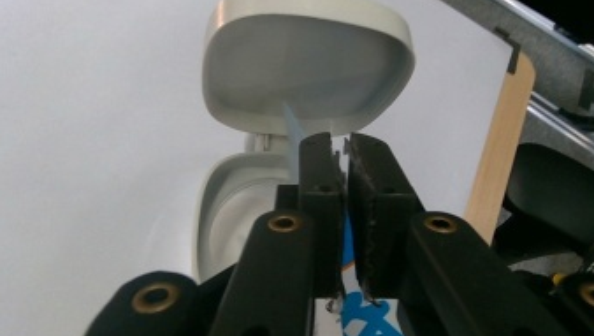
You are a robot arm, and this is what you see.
Depth to the white oval box at (303, 71), please. Use cm. Just the number.
14.6
How much more depth does the spot at pixel (552, 104) have than the spot at pixel (382, 173), in cm? Just the number.
120.7
Looking from the camera, how much further away is the spot at pixel (521, 162) than the spot at pixel (443, 308), in cm? Just the number.
33.9
What's the distance from my viewpoint to the spot at pixel (557, 194), in cm? Just the number.
39.3
What depth would a depth sensor at the camera report for the spot at pixel (336, 83), in cm? Just the number.
15.4
please estimate depth for the spot at pixel (208, 180)
Use cm. Just the number.
16.7
